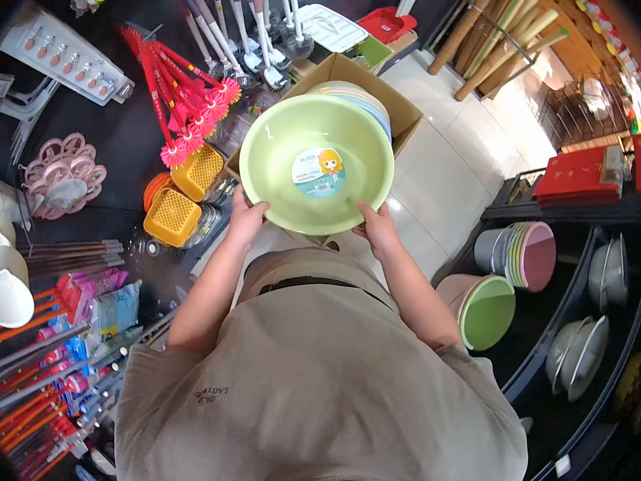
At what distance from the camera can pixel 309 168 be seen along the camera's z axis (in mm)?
632

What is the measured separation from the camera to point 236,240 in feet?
1.398

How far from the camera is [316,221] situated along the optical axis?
60.3cm

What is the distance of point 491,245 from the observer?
3.842 ft

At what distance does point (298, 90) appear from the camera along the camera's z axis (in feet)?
2.368

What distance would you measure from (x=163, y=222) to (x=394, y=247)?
1037mm

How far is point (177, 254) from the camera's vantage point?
1.150 metres

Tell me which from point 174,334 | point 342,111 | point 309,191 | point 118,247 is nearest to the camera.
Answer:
point 174,334

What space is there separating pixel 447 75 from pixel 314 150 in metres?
1.823

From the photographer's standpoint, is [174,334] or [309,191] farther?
[309,191]

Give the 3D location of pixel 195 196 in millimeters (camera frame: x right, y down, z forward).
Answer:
(-582, -208, 1037)

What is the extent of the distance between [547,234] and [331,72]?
129.0 cm

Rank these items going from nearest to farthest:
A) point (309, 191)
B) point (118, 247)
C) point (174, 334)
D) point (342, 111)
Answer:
point (174, 334) < point (342, 111) < point (309, 191) < point (118, 247)

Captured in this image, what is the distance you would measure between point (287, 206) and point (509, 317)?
1.300 metres

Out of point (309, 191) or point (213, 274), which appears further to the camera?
point (309, 191)

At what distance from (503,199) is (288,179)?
68.99 inches

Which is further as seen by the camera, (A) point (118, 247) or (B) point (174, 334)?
(A) point (118, 247)

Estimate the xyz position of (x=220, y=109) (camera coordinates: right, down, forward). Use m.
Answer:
(-0.332, -0.437, 0.693)

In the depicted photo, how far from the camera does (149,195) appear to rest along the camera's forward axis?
100.3cm

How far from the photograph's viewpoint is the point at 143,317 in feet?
3.706

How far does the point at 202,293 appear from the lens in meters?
0.366

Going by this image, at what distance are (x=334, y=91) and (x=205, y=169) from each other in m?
0.707

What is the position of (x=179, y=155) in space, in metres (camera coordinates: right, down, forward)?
(-0.445, -0.272, 0.660)
